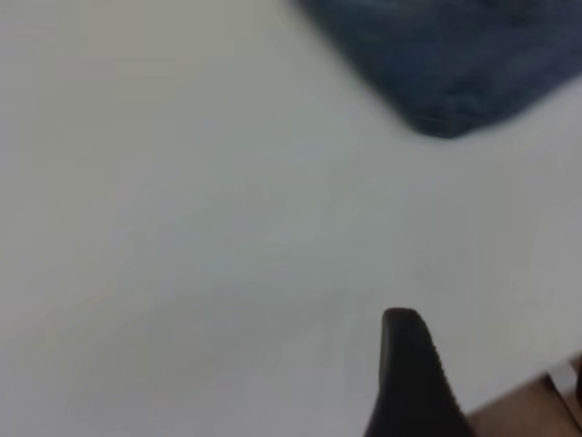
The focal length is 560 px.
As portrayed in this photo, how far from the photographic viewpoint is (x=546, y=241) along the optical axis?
1.566 ft

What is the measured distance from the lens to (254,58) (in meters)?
0.568

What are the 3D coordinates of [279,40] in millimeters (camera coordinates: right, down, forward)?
(-18, -192, 581)

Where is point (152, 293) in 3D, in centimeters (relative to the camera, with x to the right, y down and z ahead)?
(-11.4, 5.4, 44.0)

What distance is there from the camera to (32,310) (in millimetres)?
430

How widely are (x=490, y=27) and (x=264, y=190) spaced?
0.912ft

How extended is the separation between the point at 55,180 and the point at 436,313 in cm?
34.0

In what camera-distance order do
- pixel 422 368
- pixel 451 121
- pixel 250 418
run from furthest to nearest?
1. pixel 451 121
2. pixel 250 418
3. pixel 422 368

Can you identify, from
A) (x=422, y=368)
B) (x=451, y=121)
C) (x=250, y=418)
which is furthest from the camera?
(x=451, y=121)

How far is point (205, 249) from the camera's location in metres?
0.461

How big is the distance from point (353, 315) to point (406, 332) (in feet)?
1.084

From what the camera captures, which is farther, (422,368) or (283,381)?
(283,381)

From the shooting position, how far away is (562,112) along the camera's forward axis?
0.547 metres

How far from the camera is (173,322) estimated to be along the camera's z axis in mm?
430

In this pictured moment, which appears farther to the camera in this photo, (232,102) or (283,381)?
(232,102)

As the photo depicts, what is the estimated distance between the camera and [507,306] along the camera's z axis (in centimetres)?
44.7

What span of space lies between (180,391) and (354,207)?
0.683 feet

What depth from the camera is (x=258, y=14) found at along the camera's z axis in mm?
599

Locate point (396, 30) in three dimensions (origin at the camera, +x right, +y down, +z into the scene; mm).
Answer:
(97, -190, 547)

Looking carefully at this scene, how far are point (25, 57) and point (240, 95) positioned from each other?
218 millimetres

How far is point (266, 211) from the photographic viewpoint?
481 millimetres

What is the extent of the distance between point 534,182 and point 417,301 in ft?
0.543
